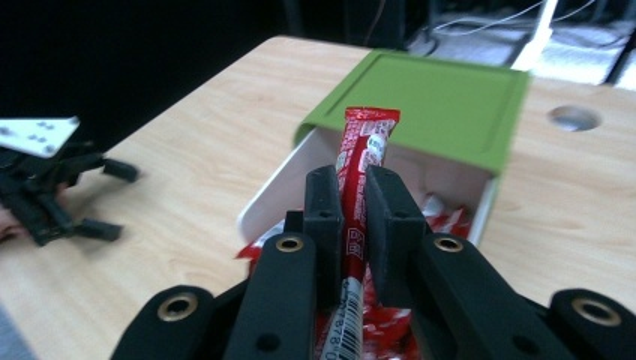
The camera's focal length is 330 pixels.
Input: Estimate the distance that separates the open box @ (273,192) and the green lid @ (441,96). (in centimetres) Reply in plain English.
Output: About 14.6cm, straight-line.
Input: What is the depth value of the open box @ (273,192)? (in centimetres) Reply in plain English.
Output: About 23.5cm from the camera.
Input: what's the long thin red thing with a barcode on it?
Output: a wrapped stick packet
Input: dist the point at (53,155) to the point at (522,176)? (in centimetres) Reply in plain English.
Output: About 48.8cm apart.
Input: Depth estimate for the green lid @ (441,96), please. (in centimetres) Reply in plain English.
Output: 24.8cm from the camera.
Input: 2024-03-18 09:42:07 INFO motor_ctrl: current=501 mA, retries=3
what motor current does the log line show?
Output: the log shows a motor current of 501 mA.
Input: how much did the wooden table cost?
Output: can't tell from the photo
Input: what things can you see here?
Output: a black gripper, shiny wrapped packets, a container with a lid, a table, some cables and another black device off to the left.
